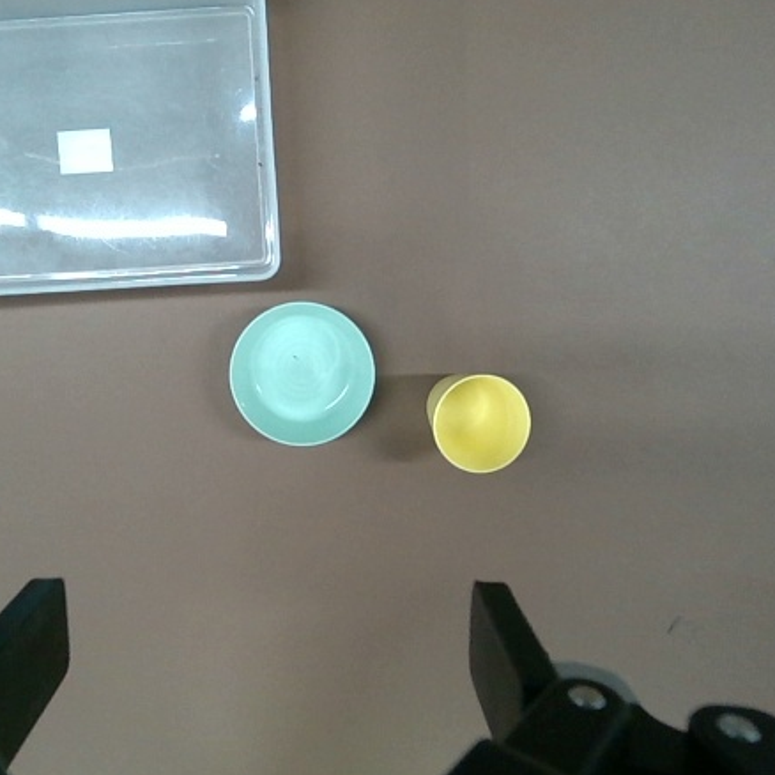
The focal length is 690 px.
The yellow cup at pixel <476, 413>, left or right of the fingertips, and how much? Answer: right: 6 inches
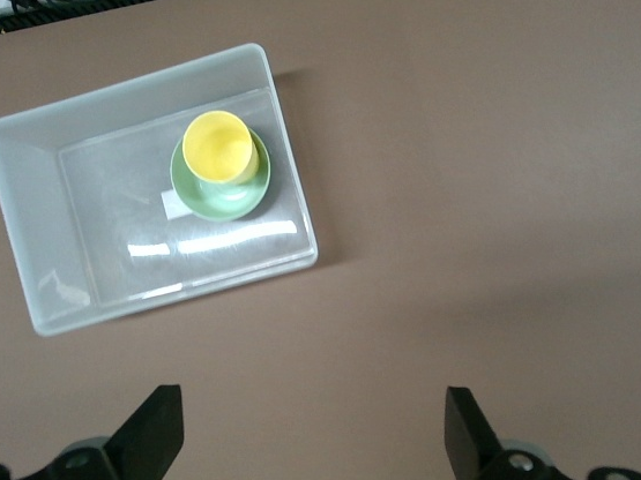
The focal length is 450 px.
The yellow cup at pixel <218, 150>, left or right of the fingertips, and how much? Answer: left: 5 inches
